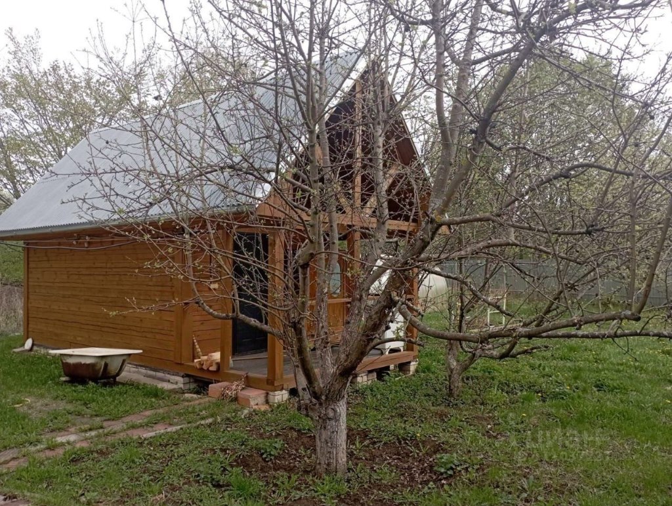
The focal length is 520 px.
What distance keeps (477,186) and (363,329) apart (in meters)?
2.97

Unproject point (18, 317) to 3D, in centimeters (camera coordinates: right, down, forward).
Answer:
(-923, 189, 1515)

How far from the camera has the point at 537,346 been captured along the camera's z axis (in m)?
4.44

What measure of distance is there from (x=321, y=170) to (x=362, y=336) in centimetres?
141

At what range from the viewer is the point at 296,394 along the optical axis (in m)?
6.95

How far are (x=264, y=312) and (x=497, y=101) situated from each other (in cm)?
249

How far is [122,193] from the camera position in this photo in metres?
8.22

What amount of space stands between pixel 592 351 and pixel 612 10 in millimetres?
8415

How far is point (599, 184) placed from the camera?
5.49 m

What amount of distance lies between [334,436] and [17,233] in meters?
8.34

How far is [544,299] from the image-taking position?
224 inches

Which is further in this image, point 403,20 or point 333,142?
point 333,142

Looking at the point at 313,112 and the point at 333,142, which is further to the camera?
the point at 333,142

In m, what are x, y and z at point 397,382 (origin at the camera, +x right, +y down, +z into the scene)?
(0.92, 1.94, 7.82)

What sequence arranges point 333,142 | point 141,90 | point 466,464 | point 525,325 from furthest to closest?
1. point 333,142
2. point 141,90
3. point 466,464
4. point 525,325

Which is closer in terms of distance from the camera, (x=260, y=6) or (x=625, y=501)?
(x=260, y=6)

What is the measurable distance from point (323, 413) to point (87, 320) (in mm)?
7015

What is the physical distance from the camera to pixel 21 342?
1216 centimetres

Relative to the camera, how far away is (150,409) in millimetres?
6438

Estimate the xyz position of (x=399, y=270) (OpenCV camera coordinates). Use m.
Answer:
(0.43, 0.12, 3.51)

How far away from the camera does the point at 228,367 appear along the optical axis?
7.13 metres

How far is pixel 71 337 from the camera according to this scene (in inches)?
393

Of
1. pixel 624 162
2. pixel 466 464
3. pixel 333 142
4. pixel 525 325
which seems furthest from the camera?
pixel 333 142
